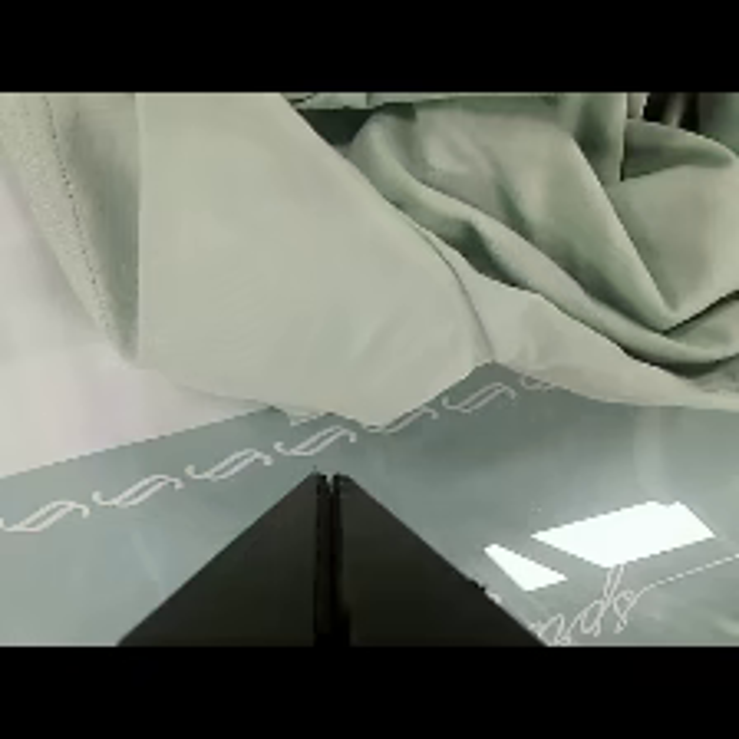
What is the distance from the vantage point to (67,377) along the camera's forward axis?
0.281 m

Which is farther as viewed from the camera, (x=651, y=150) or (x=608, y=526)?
(x=608, y=526)

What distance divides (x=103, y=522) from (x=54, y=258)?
9.9 centimetres

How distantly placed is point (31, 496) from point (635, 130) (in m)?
0.235

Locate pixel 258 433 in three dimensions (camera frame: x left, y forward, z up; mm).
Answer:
(33, 306, -20)

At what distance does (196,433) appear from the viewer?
11.77 inches

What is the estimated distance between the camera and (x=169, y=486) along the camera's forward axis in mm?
301

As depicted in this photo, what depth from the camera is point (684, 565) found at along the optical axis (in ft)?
1.245

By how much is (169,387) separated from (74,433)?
38mm

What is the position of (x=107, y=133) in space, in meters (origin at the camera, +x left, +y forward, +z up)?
(0.077, 0.256, 0.081)

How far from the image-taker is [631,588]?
37.4cm

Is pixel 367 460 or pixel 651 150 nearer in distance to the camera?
pixel 651 150

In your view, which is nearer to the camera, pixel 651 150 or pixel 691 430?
pixel 651 150

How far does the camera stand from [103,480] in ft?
0.963

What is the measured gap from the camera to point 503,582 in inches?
13.92

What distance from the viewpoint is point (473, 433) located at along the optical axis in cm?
33.1

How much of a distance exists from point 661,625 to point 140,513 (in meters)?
0.255

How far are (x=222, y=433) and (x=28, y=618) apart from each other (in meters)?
0.100

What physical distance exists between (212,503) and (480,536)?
118mm

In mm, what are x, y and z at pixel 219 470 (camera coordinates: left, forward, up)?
(48, 305, -34)

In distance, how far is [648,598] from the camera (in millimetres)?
378
